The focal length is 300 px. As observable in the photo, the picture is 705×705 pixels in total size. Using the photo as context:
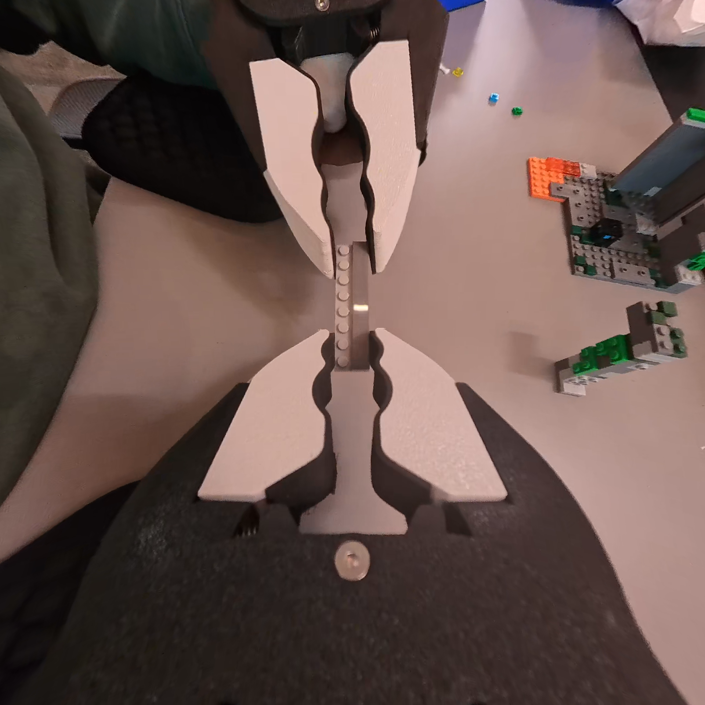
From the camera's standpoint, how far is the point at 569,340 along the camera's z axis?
0.231m

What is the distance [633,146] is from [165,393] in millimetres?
504

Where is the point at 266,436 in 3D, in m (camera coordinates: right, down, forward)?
(-0.022, 0.022, 0.076)

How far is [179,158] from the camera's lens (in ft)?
0.747

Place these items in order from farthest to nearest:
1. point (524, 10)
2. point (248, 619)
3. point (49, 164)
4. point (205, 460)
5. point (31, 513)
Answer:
point (524, 10), point (49, 164), point (31, 513), point (205, 460), point (248, 619)

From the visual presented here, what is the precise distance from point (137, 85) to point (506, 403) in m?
0.392

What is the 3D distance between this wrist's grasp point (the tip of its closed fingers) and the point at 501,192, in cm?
23.7

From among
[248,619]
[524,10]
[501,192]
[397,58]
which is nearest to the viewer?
[248,619]

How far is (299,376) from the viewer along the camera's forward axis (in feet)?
0.321

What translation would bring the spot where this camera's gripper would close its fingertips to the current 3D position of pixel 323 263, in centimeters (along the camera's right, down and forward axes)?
(-1.4, -3.5, 0.1)

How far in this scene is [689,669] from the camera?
0.168 metres

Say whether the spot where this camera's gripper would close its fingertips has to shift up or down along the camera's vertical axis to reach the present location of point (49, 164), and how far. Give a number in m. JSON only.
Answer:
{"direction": "up", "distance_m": 0.116}

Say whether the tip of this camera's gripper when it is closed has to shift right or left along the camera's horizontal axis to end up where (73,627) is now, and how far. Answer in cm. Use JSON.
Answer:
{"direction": "left", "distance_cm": 4.3}

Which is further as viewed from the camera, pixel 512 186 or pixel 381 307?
pixel 512 186

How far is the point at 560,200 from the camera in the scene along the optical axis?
27.8 centimetres

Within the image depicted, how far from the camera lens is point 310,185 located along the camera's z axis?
133 millimetres

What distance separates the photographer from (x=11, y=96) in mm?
197

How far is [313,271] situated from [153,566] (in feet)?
0.671

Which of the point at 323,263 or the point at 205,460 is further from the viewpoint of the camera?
the point at 323,263

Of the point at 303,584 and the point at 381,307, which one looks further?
the point at 381,307

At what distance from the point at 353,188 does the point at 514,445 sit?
0.831ft

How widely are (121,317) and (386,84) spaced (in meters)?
0.210

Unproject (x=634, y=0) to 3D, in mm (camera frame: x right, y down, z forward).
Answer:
(361, -451, 379)

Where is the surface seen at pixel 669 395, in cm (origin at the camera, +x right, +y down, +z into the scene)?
(24.0, 3.3, 22.4)

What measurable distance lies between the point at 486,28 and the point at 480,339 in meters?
0.416

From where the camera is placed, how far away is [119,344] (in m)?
0.197

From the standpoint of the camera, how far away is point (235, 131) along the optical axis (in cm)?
24.2
